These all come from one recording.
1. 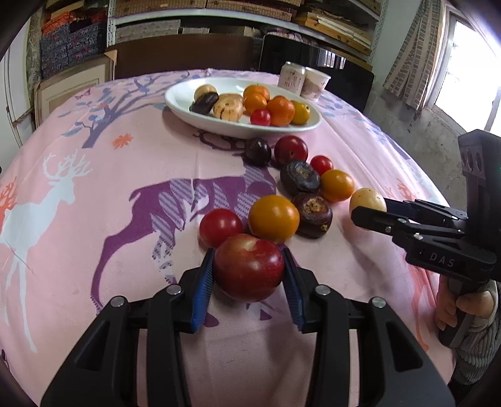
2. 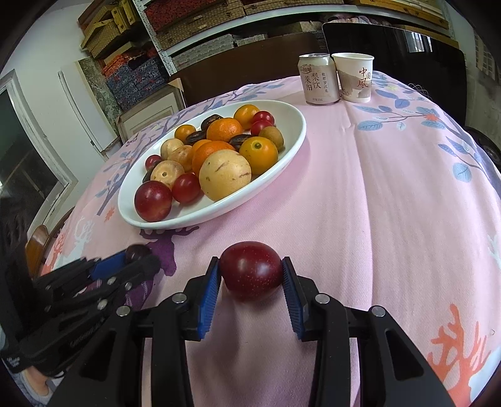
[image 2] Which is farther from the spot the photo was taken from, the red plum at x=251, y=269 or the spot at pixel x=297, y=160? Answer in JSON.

{"estimate": "spot at pixel x=297, y=160"}

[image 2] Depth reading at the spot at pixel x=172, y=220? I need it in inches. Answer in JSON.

{"estimate_in": 5.5}

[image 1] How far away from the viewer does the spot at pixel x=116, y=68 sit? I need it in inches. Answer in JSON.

{"estimate_in": 27.1}

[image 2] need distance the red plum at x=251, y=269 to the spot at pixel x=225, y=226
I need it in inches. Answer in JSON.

{"estimate_in": 3.0}

